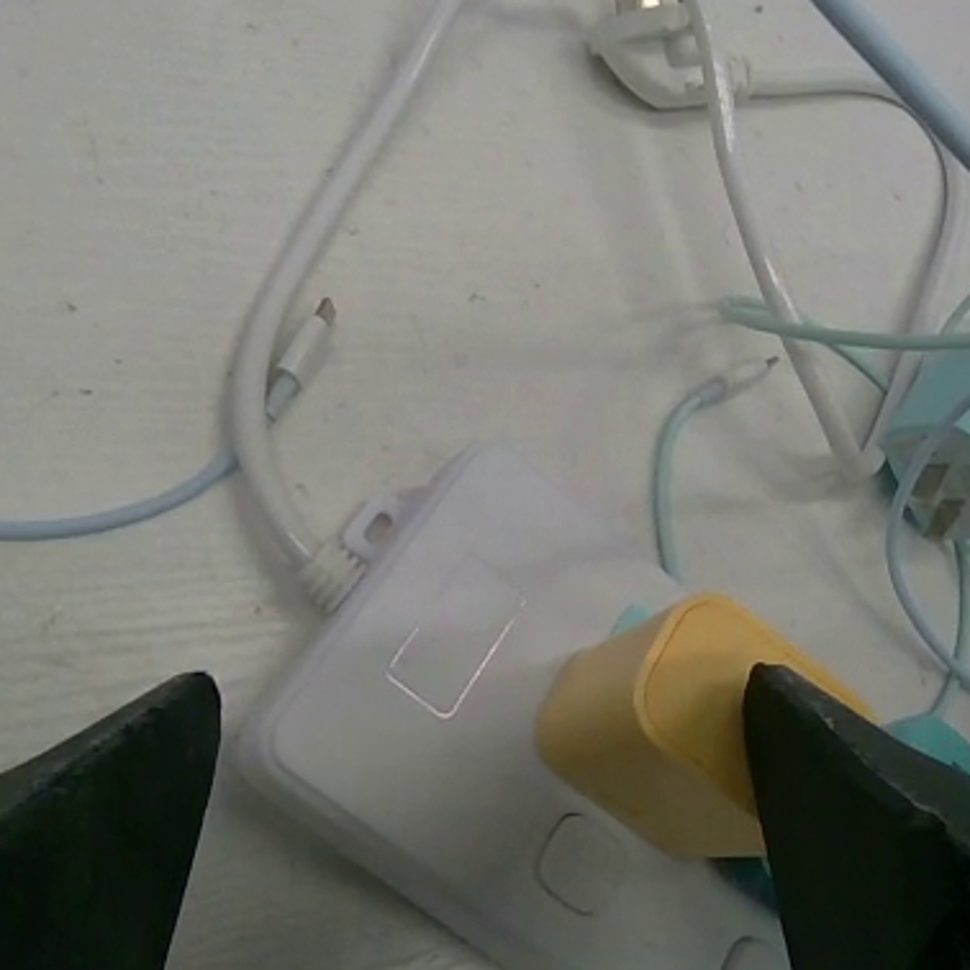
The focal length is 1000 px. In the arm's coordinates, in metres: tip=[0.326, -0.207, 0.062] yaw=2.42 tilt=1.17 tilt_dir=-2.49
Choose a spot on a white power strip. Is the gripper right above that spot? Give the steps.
White power strip: pixel (393, 737)
Where the gripper would land: (414, 711)
Error right in the picture ≈ -0.003 m
Error up in the picture ≈ -0.005 m
Picture right, in the arm's axes = (cos(yaw), sin(yaw)) = (cos(2.42), sin(2.42)) = (-0.751, 0.661)
Picture up, in the arm's axes = (-sin(yaw), cos(yaw)) = (-0.661, -0.751)
Move = error right × picture right + error up × picture up = -0.003 × (-0.751, 0.661) + (-0.005) × (-0.661, -0.751) = (0.006, 0.002) m
Target = tip + move = (0.326, -0.207) + (0.006, 0.002) = (0.332, -0.205) m
Distance to move = √(0.006² + 0.002²) = 0.006 m
Lined up (within 0.02 m)? 0.006 < 0.02, so yes
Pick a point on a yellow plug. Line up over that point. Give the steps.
Yellow plug: pixel (642, 712)
Where the gripper would land: (414, 711)
Error right in the picture ≈ 0.020 m
Error up in the picture ≈ -0.004 m
Picture right, in the arm's axes = (cos(yaw), sin(yaw)) = (cos(2.42), sin(2.42)) = (-0.751, 0.661)
Picture up, in the arm's axes = (-sin(yaw), cos(yaw)) = (-0.661, -0.751)
Move = error right × picture right + error up × picture up = 0.020 × (-0.751, 0.661) + (-0.004) × (-0.661, -0.751) = (-0.012, 0.016) m
Target = tip + move = (0.326, -0.207) + (-0.012, 0.016) = (0.314, -0.191) m
Distance to move = √((-0.012)² + 0.016²) = 0.02000 m
Lined up already (within 0.02 m)? 0.02000 ≥ 0.02, so no
